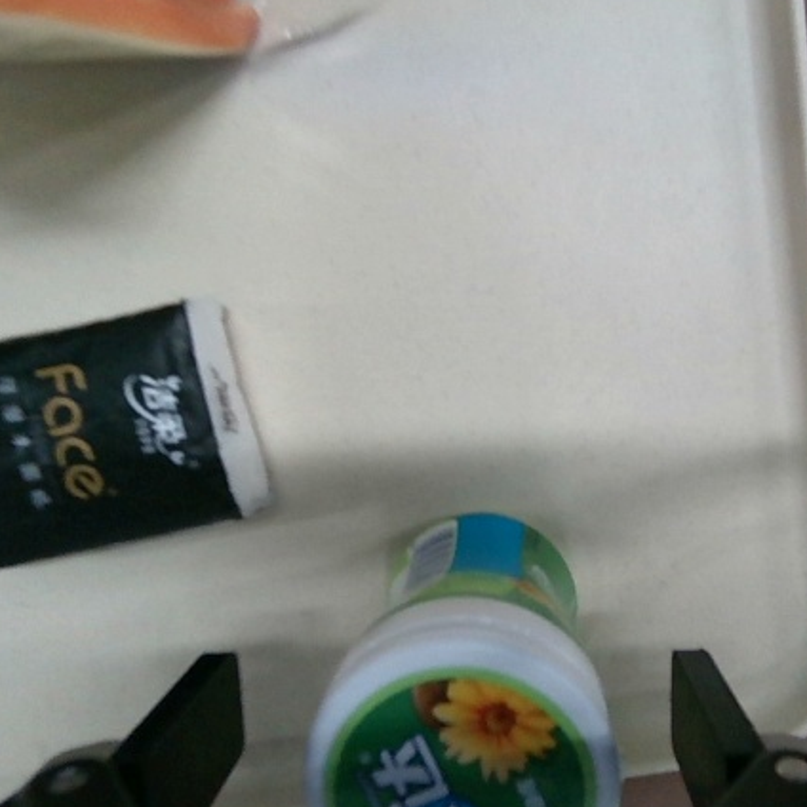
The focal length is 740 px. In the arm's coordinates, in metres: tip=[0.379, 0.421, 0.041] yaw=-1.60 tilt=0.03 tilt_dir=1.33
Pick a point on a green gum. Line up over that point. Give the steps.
Green gum: at (463, 758)
Spot straight below the gripper: (462, 658)
Gap right in the image ≈ 0.002 m
Gap up in the image ≈ -0.004 m
Image right, in the arm's axes = (cos(yaw), sin(yaw)) = (cos(-1.60), sin(-1.60)) = (-0.029, -1.000)
Image up, in the arm's axes = (-sin(yaw), cos(yaw)) = (1.000, -0.029)
Move = gap right × image right + gap up × image up = 0.002 × (-0.029, -1.000) + (-0.004) × (1.000, -0.029) = (-0.004, -0.002) m
Goal = tip + move = (0.379, 0.421) + (-0.004, -0.002) = (0.375, 0.419) m
Length of the move = √((-0.004)² + (-0.002)²) = 0.004 m
Already lined up (within 0.02 m)? 0.004 < 0.02, so yes
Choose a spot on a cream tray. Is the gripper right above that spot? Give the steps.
Cream tray: at (558, 235)
Spot straight below the gripper: (462, 658)
Gap right in the image ≈ 0.023 m
Gap up in the image ≈ 0.093 m
Image right, in the arm's axes = (cos(yaw), sin(yaw)) = (cos(-1.60), sin(-1.60)) = (-0.029, -1.000)
Image up, in the arm's axes = (-sin(yaw), cos(yaw)) = (1.000, -0.029)
Move = gap right × image right + gap up × image up = 0.023 × (-0.029, -1.000) + 0.093 × (1.000, -0.029) = (0.092, -0.026) m
Goal = tip + move = (0.379, 0.421) + (0.092, -0.026) = (0.471, 0.395) m
Length of the move = √(0.092² + (-0.026)²) = 0.096 m
Lined up (within 0.02 m)? 0.096 ≥ 0.02, so no
